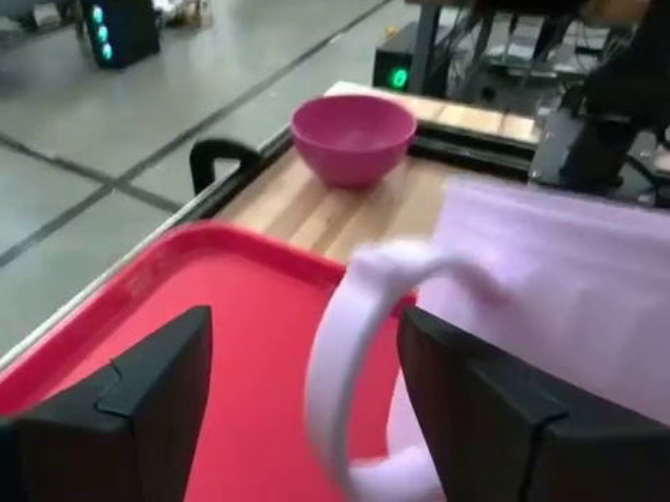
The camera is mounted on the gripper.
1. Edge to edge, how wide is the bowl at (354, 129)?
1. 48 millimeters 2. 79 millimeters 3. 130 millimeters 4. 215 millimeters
3
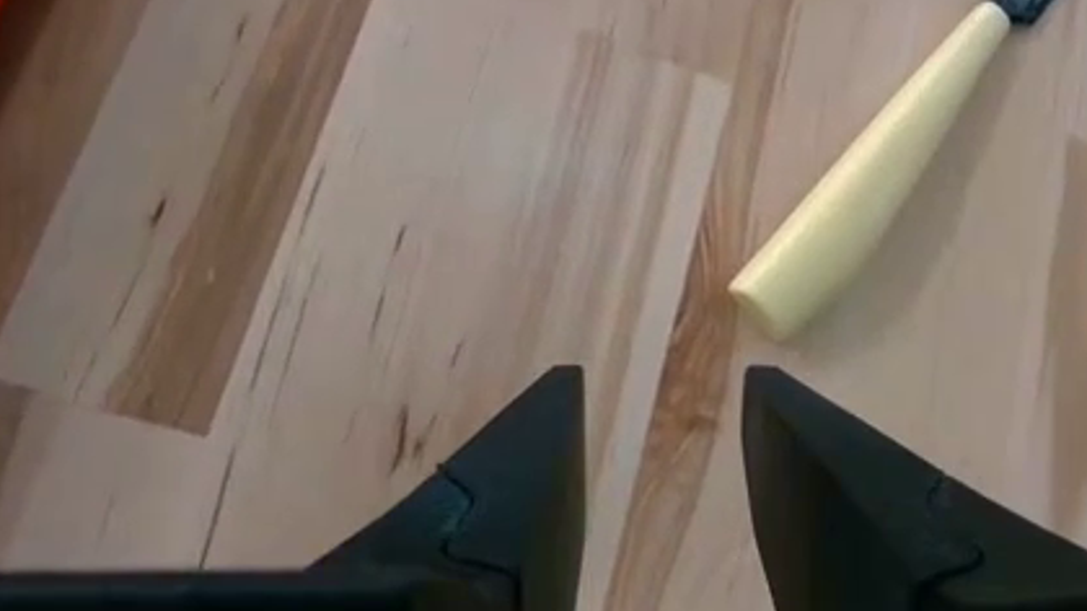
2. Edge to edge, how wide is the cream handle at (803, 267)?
18 millimeters
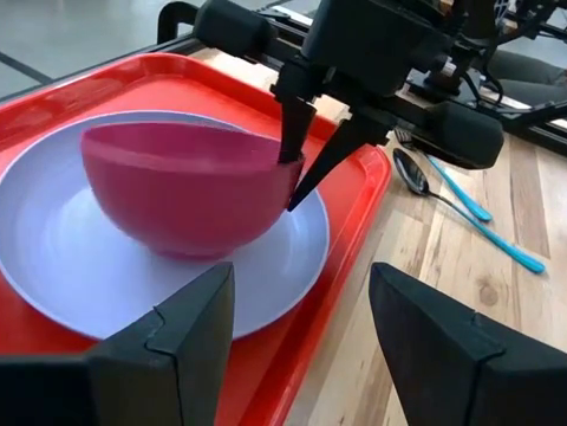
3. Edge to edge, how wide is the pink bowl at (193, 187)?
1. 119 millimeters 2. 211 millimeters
1
